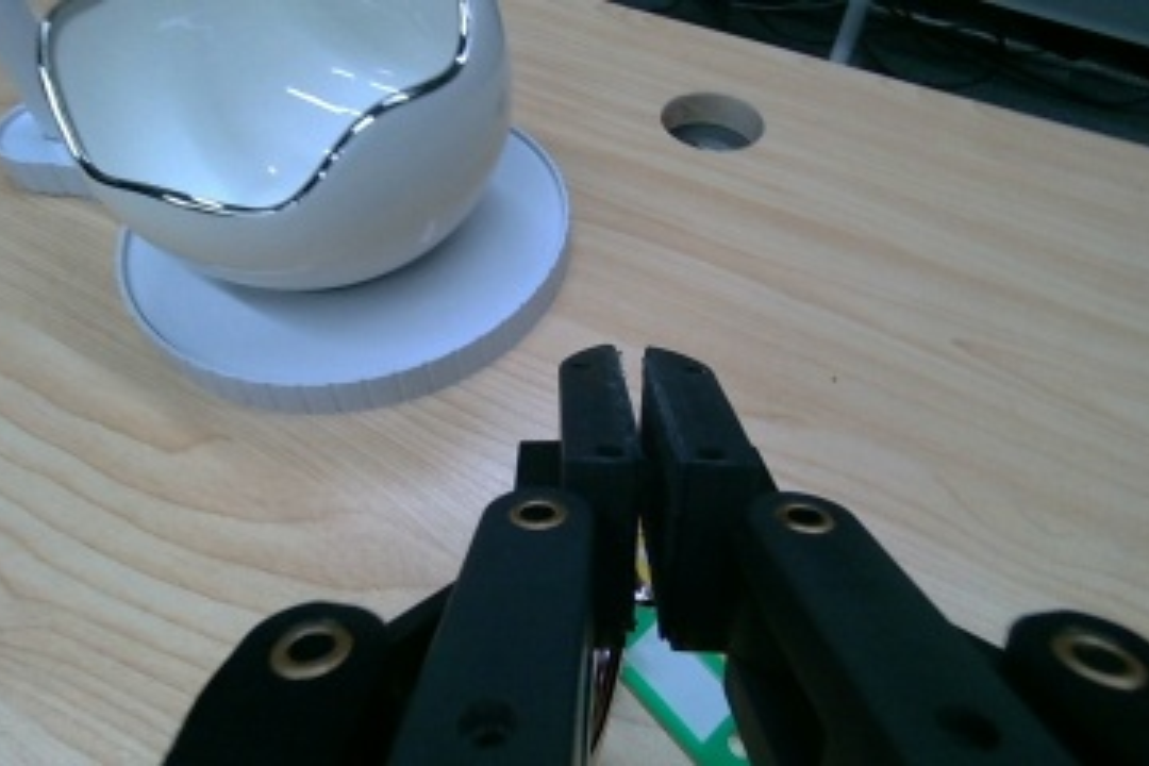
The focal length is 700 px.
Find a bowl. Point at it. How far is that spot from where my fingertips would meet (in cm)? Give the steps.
Where the fingertips would meet: pixel (628, 423), depth: about 11.2 cm
Bowl: pixel (285, 129), depth: about 26.3 cm
Forward = object depth - fingertip depth = 26.3 - 11.2 = 15.1 cm
Right of the fingertips: about -11.8 cm
Down from the fingertips: about -10.3 cm
Distance = sqrt(forward^2 + right^2 + down^2) = sqrt(15.1^2 + (-11.8)^2 + (-10.3)^2) = 21.8 cm
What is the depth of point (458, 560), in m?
0.199
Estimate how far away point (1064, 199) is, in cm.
30.5
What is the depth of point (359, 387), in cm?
22.1
